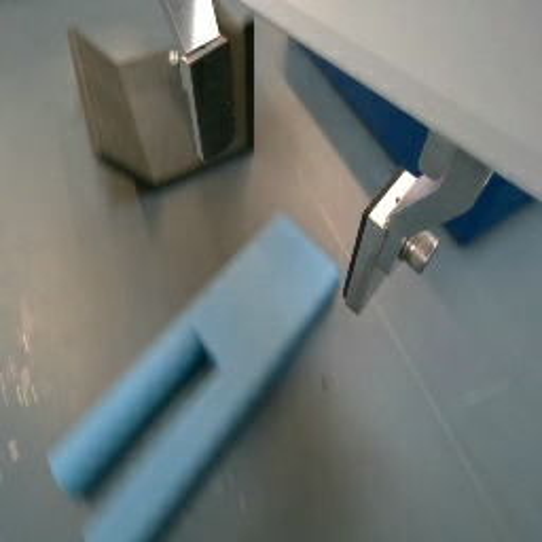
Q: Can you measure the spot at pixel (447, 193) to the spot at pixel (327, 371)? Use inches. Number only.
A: 4.3
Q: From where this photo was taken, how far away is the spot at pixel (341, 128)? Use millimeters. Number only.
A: 267
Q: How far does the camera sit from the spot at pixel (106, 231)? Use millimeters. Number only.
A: 218
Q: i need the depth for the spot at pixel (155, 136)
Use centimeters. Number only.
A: 24.8
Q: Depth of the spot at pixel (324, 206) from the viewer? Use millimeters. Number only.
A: 232
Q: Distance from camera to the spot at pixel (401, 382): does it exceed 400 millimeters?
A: Nope.
